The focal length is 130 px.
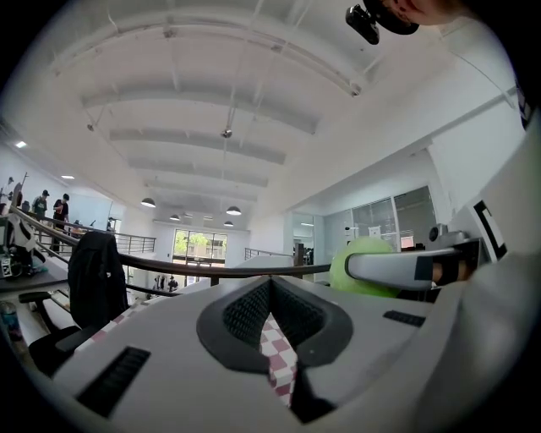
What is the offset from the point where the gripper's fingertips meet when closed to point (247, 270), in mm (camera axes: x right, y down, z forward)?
(-182, 376, 840)

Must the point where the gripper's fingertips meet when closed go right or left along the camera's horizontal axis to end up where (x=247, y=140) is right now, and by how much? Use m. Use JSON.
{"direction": "left", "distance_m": 0.604}

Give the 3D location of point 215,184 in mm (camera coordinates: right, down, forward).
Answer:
(-2351, -1343, 5210)

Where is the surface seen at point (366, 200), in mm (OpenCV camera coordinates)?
(2753, -422, 3103)

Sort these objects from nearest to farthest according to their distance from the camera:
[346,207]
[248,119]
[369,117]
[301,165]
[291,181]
[369,117]
[248,119]
[301,165]
[291,181]
[346,207]

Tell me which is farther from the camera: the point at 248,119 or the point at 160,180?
the point at 160,180

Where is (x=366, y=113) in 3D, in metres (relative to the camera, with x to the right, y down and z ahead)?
(1.397, -1.471, 1.273)

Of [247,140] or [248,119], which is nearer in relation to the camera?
[248,119]

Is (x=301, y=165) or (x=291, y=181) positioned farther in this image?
(x=291, y=181)

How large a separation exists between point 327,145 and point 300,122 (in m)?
0.835

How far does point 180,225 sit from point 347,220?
7.616 meters

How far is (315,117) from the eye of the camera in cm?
220.1

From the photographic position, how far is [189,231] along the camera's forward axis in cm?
610.3

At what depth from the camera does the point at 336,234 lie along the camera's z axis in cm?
407.5

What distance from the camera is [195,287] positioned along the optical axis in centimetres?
192.9

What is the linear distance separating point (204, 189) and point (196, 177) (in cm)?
101.4

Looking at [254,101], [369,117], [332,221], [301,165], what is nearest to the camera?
[369,117]

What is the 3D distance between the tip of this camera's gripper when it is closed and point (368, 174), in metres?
2.105

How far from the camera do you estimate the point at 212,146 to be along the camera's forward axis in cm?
312.0

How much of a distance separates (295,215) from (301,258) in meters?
1.998

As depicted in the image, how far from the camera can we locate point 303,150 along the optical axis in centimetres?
283.0

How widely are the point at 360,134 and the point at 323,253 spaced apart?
4.058 meters

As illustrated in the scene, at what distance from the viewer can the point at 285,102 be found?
1961mm

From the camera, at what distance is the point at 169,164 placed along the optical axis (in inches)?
150.69

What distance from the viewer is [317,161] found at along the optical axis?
2.345 metres

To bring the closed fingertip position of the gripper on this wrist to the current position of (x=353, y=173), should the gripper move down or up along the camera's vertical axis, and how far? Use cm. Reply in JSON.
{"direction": "up", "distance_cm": 64.3}

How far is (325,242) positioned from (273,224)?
2087 millimetres
